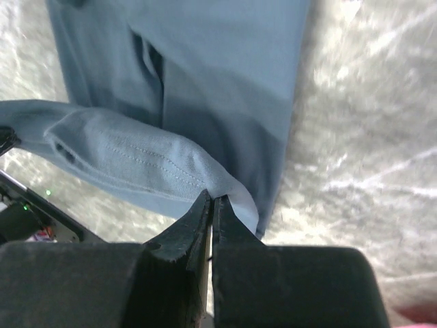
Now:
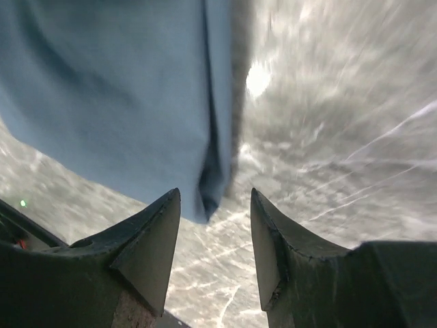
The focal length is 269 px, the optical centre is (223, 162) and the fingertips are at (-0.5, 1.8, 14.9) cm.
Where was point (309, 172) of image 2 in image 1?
[330, 191]
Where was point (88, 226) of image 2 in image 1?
[117, 218]
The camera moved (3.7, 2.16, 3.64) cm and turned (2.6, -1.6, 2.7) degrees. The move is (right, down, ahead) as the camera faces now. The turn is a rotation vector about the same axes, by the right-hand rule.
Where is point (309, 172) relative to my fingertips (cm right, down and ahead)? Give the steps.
In image 1: (330, 191)
Lens distortion: small
With the camera's turn undone = (330, 191) rotated by (-2.6, 1.6, -2.7) degrees = (341, 198)
Disparity in x = 341 - 309 = 32 px
Pixels from centre = 341 - 223 = 118 px
Depth = (focal length * move right - pixels from centre * move ahead) / disparity = (269 * 3.7 - 118 * 3.64) / 32 = (995.3 - 429.52) / 32 = 565.78 / 32 = 17.7 cm
Right of the camera = (x - centre x) * depth / focal length = (309 - 223) * 17.7 / 269 = 5.7 cm
Down from the camera = (y - centre y) * depth / focal length = (172 - 162) * 17.7 / 269 = 0.7 cm
Offset = (right, down, depth) - fingertips = (5.7, 0.7, 17.7) - (-0.5, 1.8, 14.9) = (6.2, -1.1, 2.8) cm
Between the fingers? no
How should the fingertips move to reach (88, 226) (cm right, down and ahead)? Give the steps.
In image 1: (117, 218)
Lens distortion: small
With the camera's turn undone = (117, 218) rotated by (-2.6, 1.6, -2.7) degrees = (128, 235)
Disparity in x = 128 - 88 = 40 px
Pixels from centre = 128 - 223 = -95 px
Depth = (focal length * move right - pixels from centre * move ahead) / disparity = (269 * 3.7 - (-95) * 3.64) / 40 = (995.3 - (-345.8)) / 40 = 1341.1 / 40 = 33.5 cm
Right of the camera ≈ -17.0 cm
Down from the camera ≈ 8.0 cm
Offset = (right, down, depth) - fingertips = (-17.0, 8.0, 33.5) - (-0.5, 1.8, 14.9) = (-16.5, 6.2, 18.6) cm
Between the fingers? no
